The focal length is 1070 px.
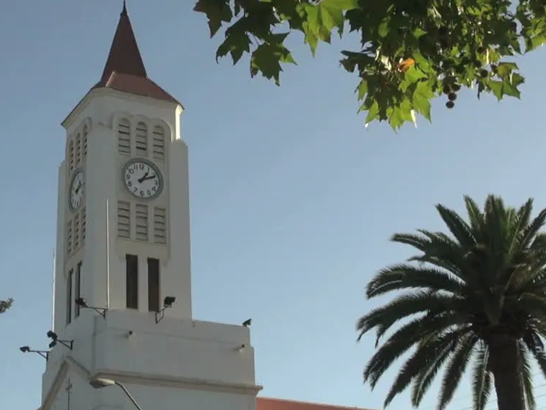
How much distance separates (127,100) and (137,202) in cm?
449

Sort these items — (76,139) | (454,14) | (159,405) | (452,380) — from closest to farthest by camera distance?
(454,14)
(452,380)
(159,405)
(76,139)

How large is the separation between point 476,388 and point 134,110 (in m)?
20.0

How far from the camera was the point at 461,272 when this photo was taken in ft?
81.7

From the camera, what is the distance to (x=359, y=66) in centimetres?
683

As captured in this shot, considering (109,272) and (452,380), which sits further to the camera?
(109,272)

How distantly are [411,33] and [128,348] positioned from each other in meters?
30.2

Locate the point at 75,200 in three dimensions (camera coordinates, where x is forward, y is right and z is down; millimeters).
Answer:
(41321, -7730, -168)

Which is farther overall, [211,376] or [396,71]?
[211,376]

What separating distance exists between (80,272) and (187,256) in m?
4.04

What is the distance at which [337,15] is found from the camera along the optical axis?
644cm

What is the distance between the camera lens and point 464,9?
6953 millimetres

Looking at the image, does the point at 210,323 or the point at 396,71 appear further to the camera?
the point at 210,323

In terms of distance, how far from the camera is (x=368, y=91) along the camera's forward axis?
7.12 m

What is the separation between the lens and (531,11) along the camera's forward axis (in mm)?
7105

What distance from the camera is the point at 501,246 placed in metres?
25.0

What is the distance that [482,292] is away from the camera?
24.5 m

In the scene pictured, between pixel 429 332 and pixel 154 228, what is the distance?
55.0 ft

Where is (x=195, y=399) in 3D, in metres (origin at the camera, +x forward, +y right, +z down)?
(35.96, -2.62, 6.57)

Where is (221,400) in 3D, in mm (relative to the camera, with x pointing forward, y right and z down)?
(36423, -1767, 6666)

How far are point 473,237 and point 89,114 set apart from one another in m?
20.4

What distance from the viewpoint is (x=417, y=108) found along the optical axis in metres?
7.27

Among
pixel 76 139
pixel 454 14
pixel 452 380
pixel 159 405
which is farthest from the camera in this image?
pixel 76 139
